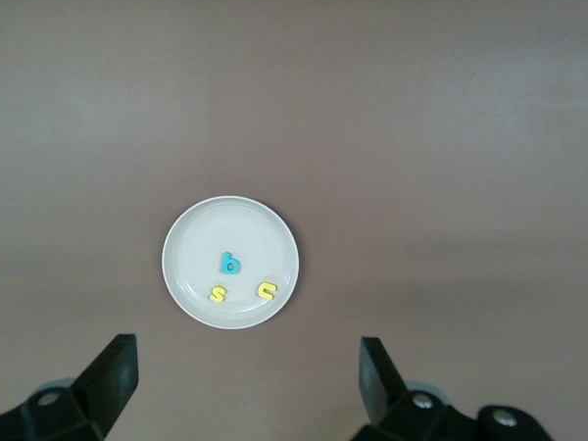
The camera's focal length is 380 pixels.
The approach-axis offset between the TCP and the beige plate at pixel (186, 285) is 400 millimeters.
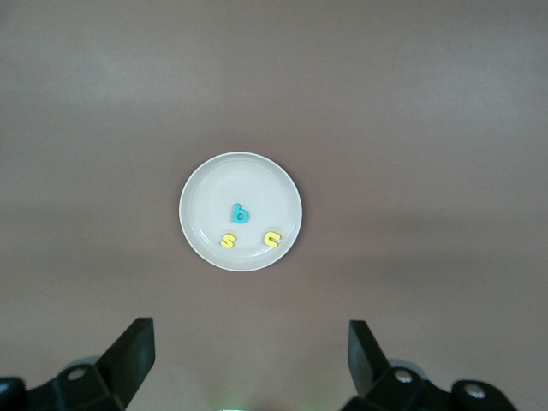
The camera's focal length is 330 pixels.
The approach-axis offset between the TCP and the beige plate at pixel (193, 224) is 393 millimeters.
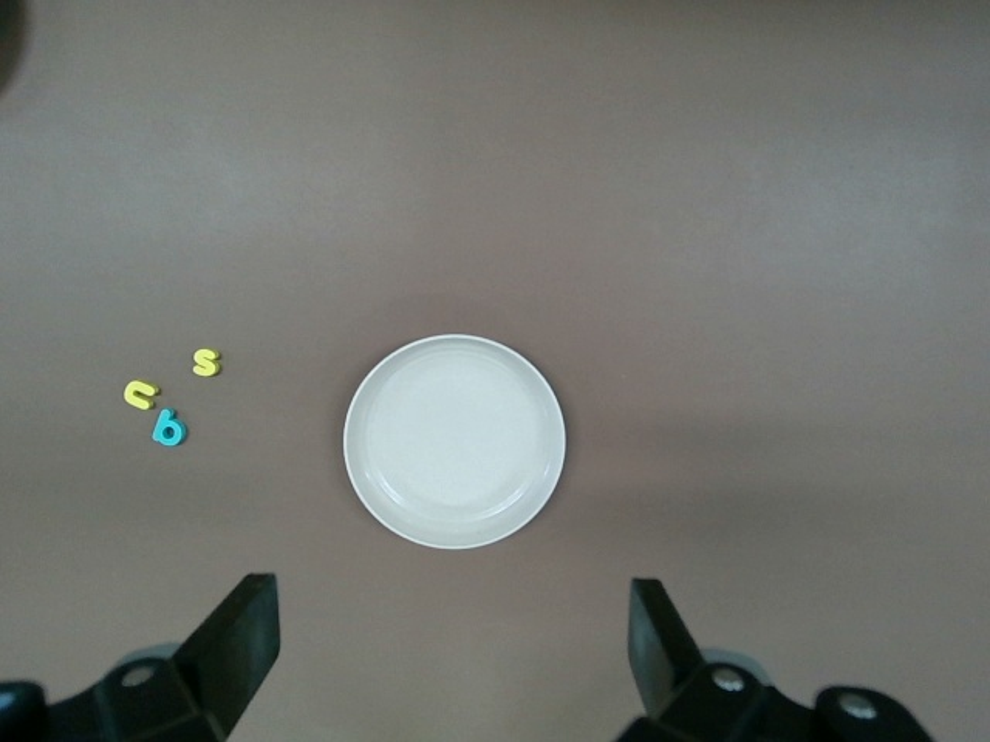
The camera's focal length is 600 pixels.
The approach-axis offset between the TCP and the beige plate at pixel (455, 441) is 391 millimeters.
